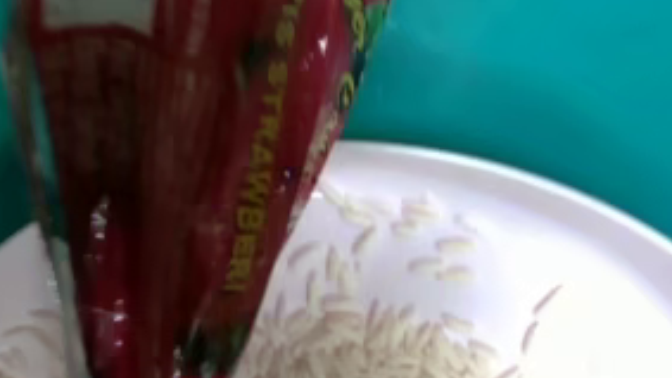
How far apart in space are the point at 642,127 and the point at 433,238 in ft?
0.134

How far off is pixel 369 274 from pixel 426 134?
28 mm

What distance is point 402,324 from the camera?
0.486 feet

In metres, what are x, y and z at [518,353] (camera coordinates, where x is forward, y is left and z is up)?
(0.151, -0.032, -0.030)

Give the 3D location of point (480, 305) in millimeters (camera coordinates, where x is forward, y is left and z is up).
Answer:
(148, -25, -21)

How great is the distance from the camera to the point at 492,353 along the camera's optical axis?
0.150m

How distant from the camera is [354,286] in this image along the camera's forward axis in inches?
5.75

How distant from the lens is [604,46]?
144mm

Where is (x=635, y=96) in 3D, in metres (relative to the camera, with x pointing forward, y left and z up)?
(0.146, -0.050, 0.016)

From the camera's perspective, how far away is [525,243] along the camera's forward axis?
0.463 ft

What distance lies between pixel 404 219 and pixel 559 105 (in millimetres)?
34

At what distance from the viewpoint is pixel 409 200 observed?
0.140 meters

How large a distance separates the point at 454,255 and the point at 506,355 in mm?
22

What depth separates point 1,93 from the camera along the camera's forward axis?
5.53 inches

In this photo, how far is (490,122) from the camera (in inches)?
5.77

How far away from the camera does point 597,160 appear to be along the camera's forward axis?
0.489ft
